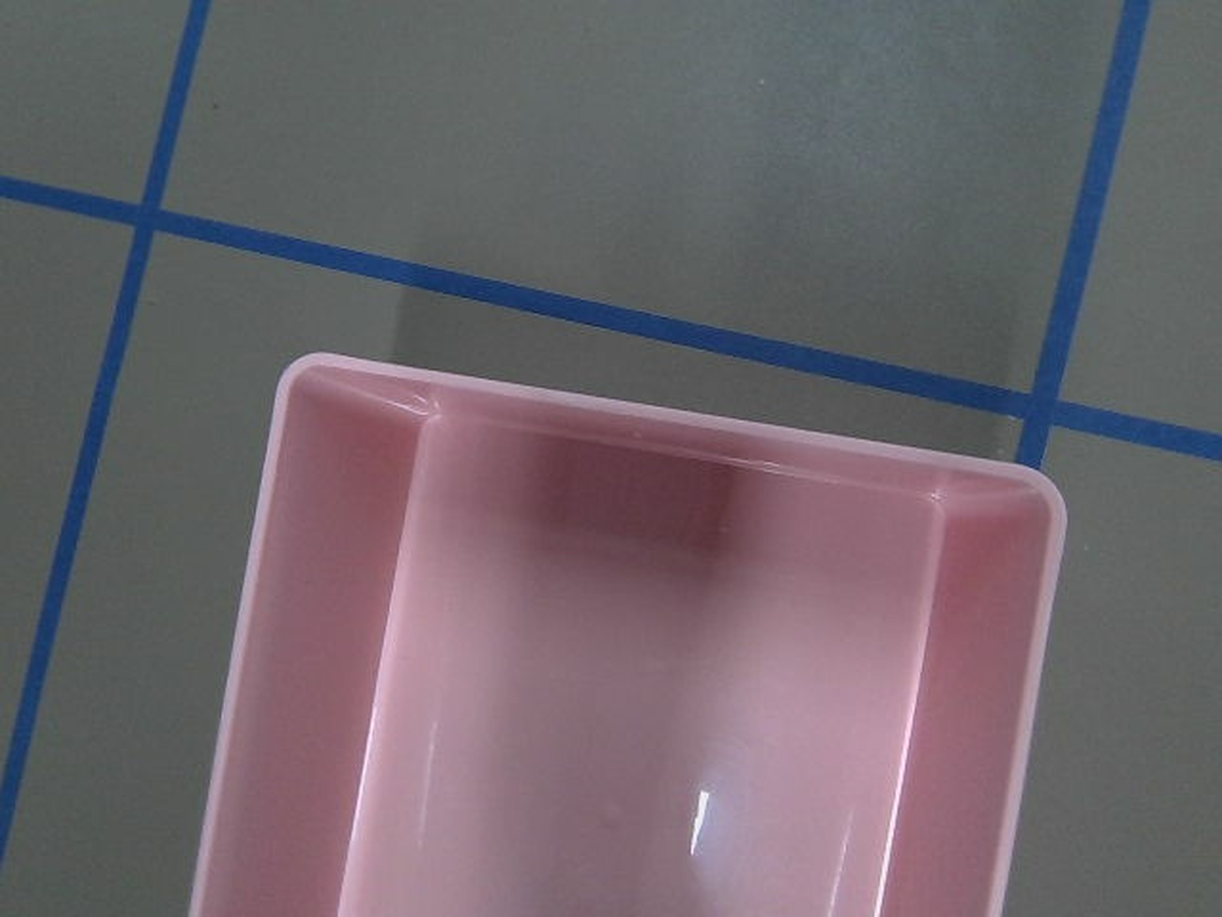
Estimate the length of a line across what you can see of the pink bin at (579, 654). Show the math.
Real size ≈ 24.7 cm
Edge pixels: (237, 631), (1023, 757)
Size in pixels = √((1023 - 237)² + (757 - 631)²) = 796 px
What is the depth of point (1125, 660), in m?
0.346
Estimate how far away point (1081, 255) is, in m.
0.352
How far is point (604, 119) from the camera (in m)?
0.383
